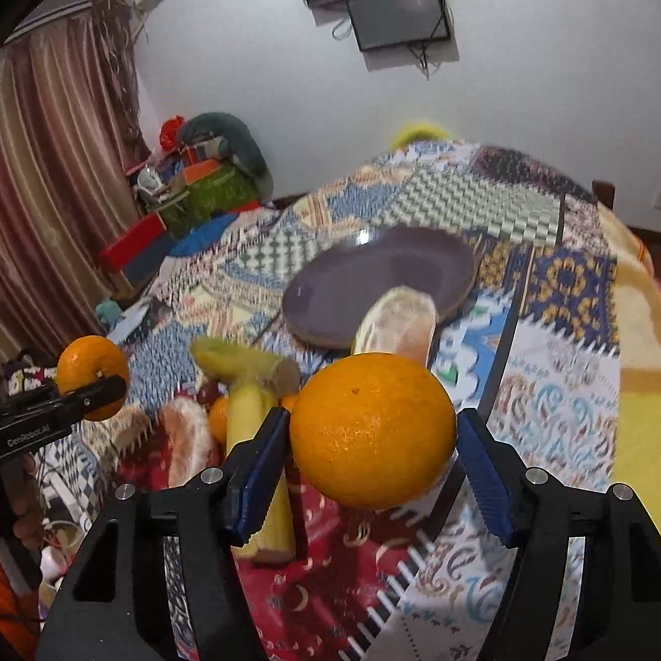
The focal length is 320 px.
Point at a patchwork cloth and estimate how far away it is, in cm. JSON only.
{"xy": [559, 386], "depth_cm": 18.8}
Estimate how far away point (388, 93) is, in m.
1.10
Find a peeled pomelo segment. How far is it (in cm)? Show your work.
Pixel: (397, 326)
Edges: (364, 317), (434, 331)
Span in the image = sqrt((434 - 364)**2 + (331 - 317)**2) = 71 px
True span ~ 4.9 cm
Distance = focal length * true span / span in the image = 320 * 4.9 / 71 = 22.1 cm
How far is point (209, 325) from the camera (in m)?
0.33
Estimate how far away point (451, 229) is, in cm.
38.4
